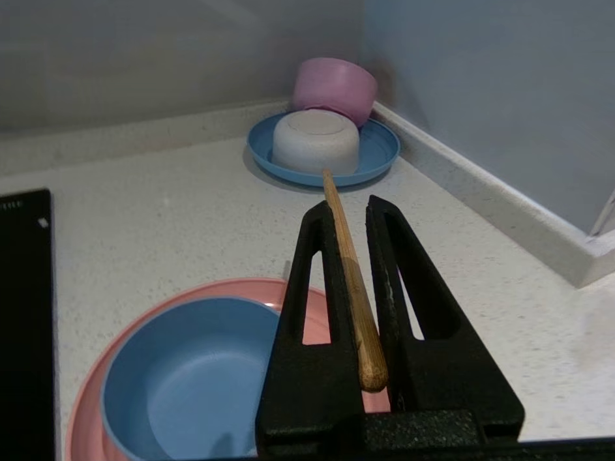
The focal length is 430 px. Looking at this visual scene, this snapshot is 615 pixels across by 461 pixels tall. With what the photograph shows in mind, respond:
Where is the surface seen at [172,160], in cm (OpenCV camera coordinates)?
(-17.5, -9.1, 55.2)

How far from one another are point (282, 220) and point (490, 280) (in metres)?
0.21

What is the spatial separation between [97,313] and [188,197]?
0.588ft

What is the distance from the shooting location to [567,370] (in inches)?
12.18

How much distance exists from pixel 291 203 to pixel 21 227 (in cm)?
27.1

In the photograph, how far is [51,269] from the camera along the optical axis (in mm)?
376

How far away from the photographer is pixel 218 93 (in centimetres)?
59.5

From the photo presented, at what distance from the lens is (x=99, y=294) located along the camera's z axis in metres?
0.36

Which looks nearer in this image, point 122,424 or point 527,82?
point 122,424

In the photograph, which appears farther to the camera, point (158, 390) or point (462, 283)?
point (462, 283)

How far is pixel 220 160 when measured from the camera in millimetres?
555

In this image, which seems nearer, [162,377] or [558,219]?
[162,377]

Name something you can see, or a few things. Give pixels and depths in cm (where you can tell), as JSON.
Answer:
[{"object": "counter", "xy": [166, 218], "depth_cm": 45.2}, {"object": "pink plate", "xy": [218, 291]}, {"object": "blue bowl", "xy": [185, 381], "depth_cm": 28.4}]

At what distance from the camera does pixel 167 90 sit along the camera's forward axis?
0.56 meters

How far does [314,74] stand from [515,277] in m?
0.34

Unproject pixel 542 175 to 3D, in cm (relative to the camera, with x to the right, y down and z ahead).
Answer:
(22.8, -5.4, 40.4)

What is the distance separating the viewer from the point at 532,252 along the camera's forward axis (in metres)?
0.41

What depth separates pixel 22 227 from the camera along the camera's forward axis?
423 millimetres
